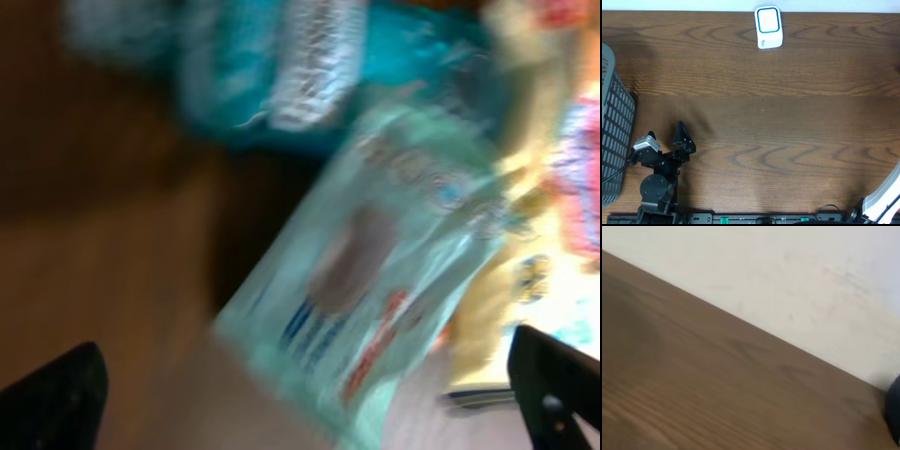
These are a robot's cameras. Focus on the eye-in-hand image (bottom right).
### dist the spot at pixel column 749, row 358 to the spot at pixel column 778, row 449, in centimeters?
roughly 17.1 cm

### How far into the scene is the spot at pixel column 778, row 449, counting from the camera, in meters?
0.372 m.

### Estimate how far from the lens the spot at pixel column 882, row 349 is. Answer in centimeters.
It's roughly 60.0 cm from the lens.

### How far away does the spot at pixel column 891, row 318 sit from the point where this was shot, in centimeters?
About 57.7 cm from the camera.

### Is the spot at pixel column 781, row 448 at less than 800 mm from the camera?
Yep

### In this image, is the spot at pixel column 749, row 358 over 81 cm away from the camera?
Nope

